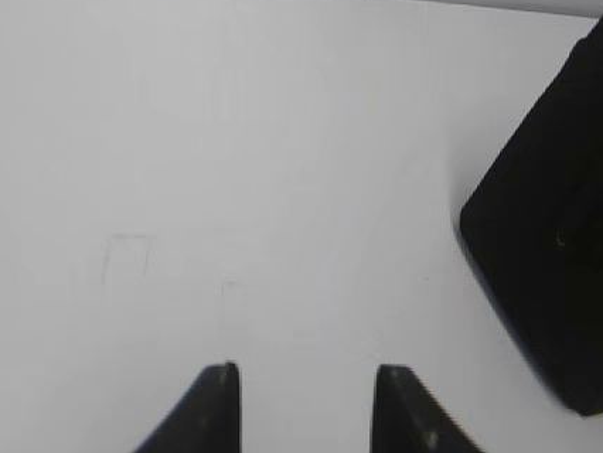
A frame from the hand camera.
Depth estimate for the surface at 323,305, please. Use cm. Around 44.5 centimeters.
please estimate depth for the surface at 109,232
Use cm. Roughly 47.1 centimeters.
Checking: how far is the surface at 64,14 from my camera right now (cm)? 65.1 centimeters.
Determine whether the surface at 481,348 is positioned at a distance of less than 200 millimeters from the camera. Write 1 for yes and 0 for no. 0
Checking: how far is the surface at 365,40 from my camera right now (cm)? Close to 66.8 centimeters.
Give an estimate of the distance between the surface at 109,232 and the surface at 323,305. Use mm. Somewhere around 154 millimeters.
